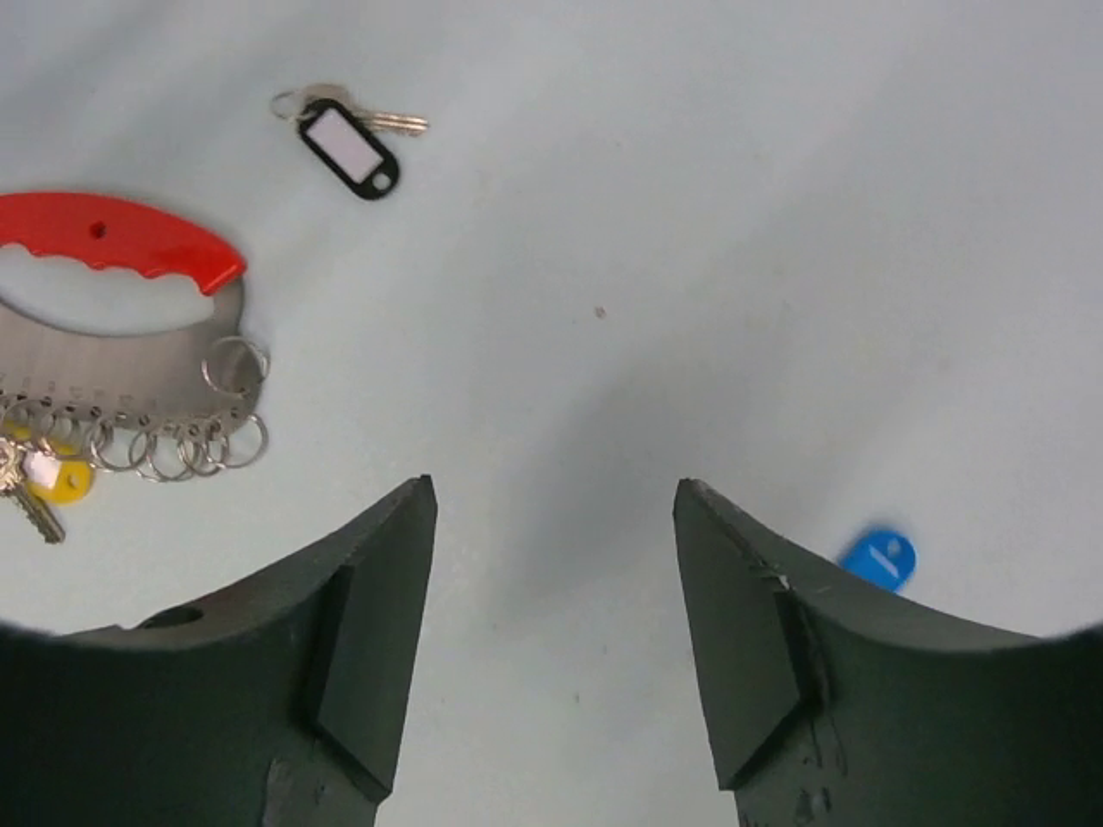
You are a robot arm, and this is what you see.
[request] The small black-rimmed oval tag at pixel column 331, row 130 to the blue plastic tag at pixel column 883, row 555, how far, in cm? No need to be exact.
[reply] Straight-line distance, the small black-rimmed oval tag at pixel column 331, row 130 to the blue plastic tag at pixel column 883, row 555: 27 cm.
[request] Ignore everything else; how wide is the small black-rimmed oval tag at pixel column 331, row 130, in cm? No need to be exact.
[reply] Edge to edge, the small black-rimmed oval tag at pixel column 331, row 130 spans 2 cm.
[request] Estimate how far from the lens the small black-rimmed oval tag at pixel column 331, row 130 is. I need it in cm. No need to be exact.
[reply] The small black-rimmed oval tag at pixel column 331, row 130 sits 26 cm from the camera.
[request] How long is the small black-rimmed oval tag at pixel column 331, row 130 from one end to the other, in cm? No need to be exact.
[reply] At full length, the small black-rimmed oval tag at pixel column 331, row 130 measures close to 5 cm.
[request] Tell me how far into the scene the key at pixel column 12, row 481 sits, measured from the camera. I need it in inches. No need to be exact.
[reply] The key at pixel column 12, row 481 is at a depth of 10 in.
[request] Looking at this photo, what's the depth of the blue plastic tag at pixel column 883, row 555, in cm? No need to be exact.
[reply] The depth of the blue plastic tag at pixel column 883, row 555 is 24 cm.
